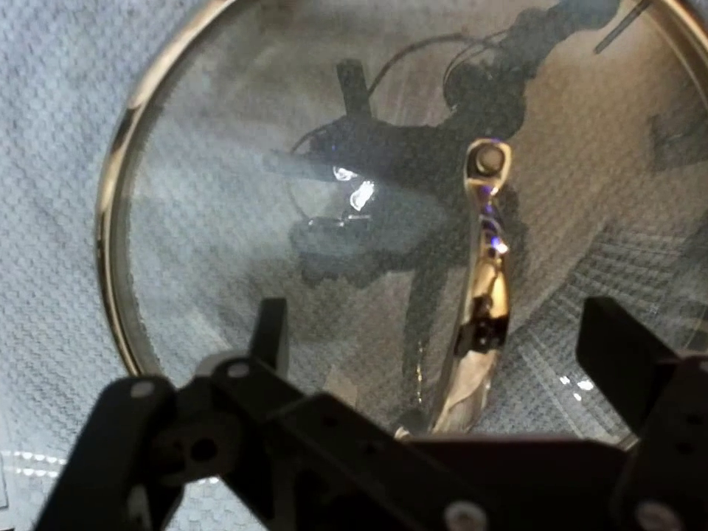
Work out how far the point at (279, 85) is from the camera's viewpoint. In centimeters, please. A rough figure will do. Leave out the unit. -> 20
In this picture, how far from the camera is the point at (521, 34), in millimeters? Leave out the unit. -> 193
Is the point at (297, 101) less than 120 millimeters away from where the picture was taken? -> nope
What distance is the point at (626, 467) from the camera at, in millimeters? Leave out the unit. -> 87
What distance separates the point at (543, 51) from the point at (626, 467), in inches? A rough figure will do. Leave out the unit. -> 6
